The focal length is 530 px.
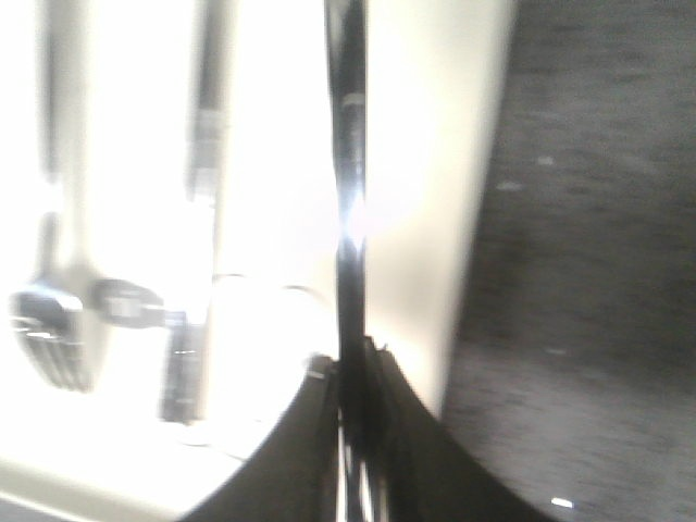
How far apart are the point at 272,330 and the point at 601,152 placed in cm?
12.2

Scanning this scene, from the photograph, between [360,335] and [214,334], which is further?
[214,334]

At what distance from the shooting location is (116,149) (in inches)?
7.40

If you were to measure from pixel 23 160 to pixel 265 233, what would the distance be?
9.3 centimetres

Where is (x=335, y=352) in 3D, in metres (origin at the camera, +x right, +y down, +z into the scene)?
(-0.003, 0.037, 0.188)

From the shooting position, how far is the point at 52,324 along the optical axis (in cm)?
18.8

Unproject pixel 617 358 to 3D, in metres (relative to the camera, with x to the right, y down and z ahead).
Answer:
(0.088, 0.035, 0.173)

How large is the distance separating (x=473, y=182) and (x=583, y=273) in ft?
0.15

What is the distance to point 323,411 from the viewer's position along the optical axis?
87mm

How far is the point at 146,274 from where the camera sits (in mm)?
194

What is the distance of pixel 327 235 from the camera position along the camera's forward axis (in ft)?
0.59

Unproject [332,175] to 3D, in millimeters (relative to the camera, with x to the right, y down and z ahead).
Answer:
(-4, -24, 178)

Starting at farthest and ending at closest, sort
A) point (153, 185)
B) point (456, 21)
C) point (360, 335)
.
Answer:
point (153, 185)
point (456, 21)
point (360, 335)

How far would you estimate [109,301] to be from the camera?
19.8cm

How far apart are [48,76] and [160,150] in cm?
4.7

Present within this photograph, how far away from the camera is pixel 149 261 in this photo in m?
0.19

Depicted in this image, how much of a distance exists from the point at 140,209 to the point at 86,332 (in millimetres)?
53

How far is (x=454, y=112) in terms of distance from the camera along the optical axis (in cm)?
16.8

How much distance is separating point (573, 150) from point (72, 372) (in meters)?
0.20

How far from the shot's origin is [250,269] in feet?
0.61

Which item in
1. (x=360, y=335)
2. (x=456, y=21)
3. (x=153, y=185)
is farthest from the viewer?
(x=153, y=185)

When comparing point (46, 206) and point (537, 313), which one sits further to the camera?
point (46, 206)
